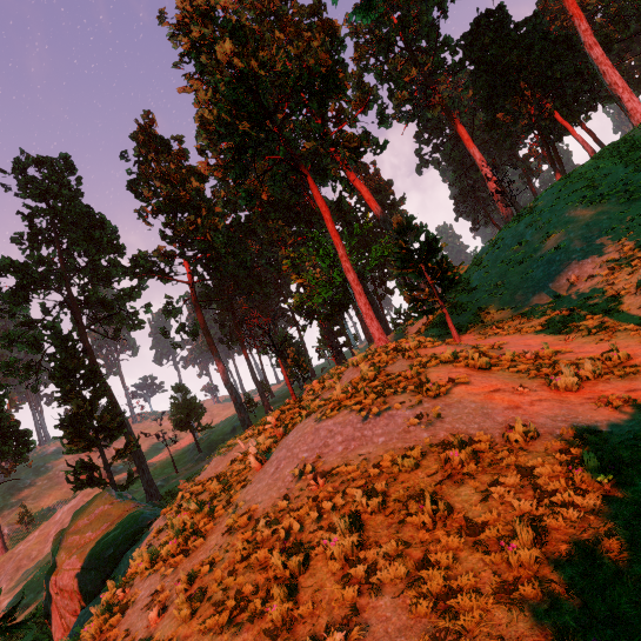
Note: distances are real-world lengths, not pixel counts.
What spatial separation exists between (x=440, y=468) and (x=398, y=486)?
0.74 meters

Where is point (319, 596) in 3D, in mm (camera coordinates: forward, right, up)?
(4779, 2, -3537)

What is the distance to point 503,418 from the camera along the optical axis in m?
6.77

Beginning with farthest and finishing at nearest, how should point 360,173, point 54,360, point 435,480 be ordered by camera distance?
point 360,173 > point 54,360 > point 435,480

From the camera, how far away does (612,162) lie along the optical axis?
2064cm

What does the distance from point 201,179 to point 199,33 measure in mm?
16374

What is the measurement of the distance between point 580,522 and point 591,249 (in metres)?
16.8

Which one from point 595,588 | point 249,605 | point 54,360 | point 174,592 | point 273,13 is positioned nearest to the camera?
point 595,588

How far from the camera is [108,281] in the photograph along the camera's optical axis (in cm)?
3815

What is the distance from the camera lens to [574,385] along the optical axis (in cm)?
732

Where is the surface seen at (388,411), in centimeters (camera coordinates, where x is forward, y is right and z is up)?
(809, 151, -197)

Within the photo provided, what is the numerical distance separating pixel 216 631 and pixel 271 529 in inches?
59.6

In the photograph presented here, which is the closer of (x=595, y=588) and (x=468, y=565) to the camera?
(x=595, y=588)

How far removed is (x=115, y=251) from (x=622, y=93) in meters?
46.9

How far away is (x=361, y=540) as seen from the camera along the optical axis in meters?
5.27

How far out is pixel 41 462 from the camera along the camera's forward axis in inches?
2776

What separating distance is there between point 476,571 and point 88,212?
41465 mm

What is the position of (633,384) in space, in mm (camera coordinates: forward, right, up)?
(7312, 6392, -1297)

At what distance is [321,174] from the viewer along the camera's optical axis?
29.6m

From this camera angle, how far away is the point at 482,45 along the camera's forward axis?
129 ft

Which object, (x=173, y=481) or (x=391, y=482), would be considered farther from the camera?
(x=173, y=481)

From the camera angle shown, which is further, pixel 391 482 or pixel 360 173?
pixel 360 173

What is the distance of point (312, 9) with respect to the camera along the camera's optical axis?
110ft
